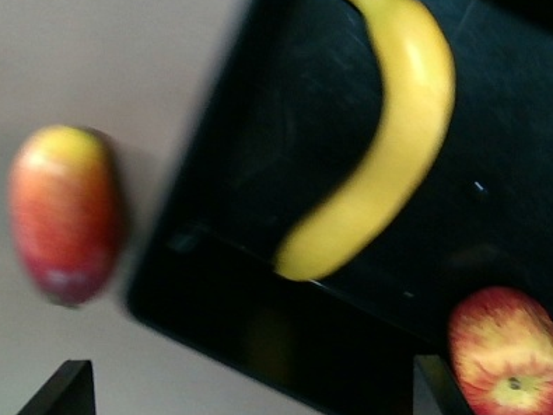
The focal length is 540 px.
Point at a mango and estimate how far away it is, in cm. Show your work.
Location: (65, 213)
Endpoints: (49, 126), (88, 300)
Size in pixels = √((88 − 49)² + (300 − 126)²) = 178 px
True size ≈ 11.5 cm
Depth = focal length × true size ÷ size in pixels = 540 × 11.5 ÷ 178 = 34.9 cm
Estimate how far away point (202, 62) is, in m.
0.34
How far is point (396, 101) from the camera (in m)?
0.29
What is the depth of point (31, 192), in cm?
33.3
